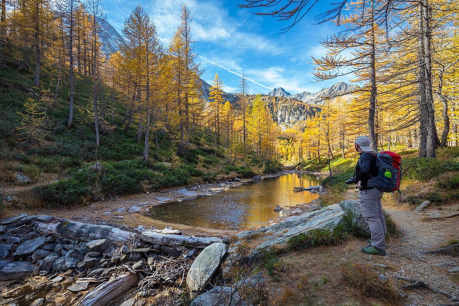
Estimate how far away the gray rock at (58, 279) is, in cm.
428.5
